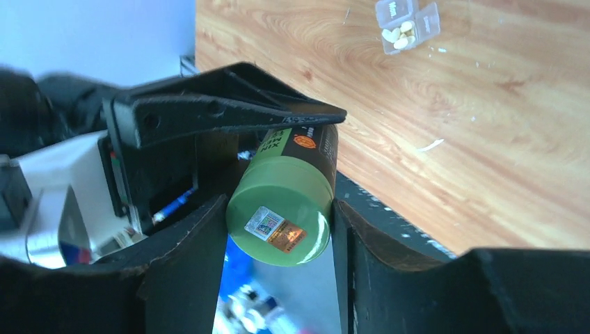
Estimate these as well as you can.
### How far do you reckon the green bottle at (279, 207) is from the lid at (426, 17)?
approx. 10.2 inches

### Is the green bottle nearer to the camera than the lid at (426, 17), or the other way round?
the green bottle

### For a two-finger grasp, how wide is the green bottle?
approx. 1.7 inches

